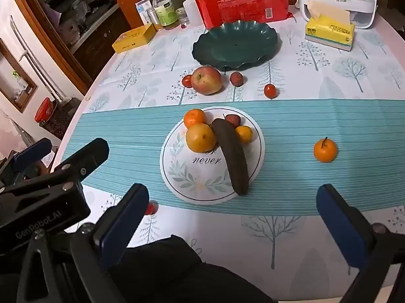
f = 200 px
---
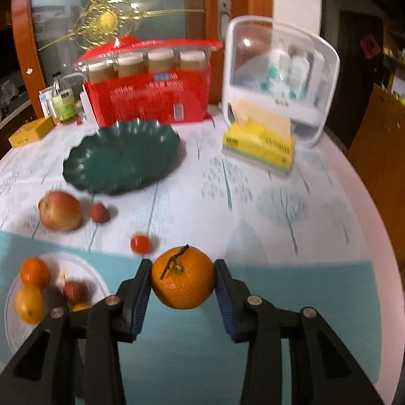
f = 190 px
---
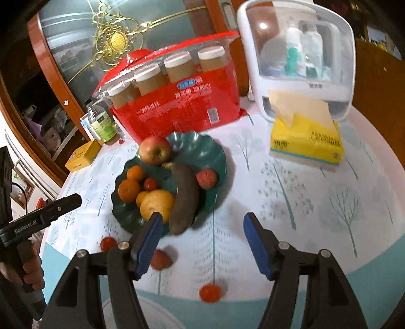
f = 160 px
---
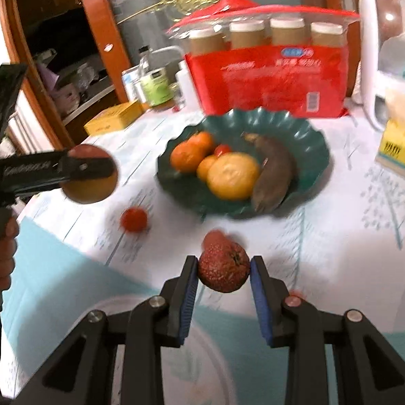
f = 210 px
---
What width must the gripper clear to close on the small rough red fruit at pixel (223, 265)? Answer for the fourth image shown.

2.9 centimetres

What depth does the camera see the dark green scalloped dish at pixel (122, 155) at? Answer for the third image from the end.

36.1 centimetres

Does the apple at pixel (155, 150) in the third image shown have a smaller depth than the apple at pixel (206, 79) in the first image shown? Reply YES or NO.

YES

